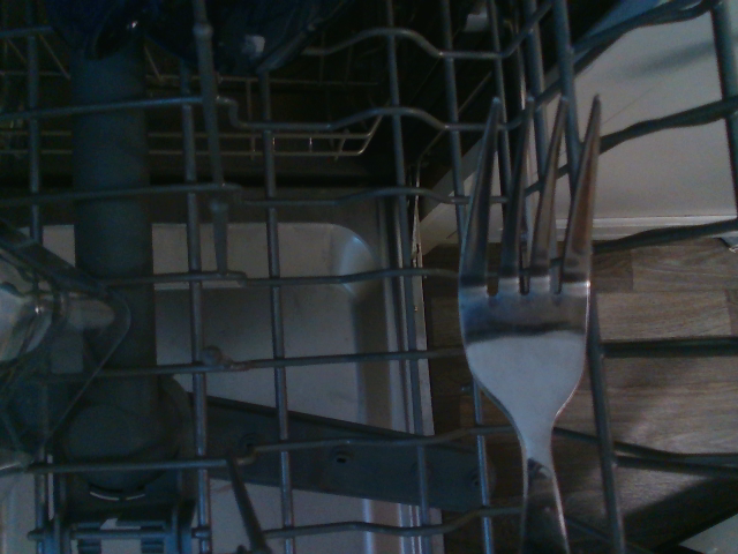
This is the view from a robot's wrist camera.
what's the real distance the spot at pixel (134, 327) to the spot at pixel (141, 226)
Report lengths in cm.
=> approx. 3.7 cm
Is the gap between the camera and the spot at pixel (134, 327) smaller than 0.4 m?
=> yep
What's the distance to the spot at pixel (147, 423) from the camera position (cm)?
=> approx. 23.7 cm
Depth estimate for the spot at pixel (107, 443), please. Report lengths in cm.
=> approx. 23.1 cm
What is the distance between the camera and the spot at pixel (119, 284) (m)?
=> approx. 0.237 m
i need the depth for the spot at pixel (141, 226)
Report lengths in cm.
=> approx. 25.1 cm
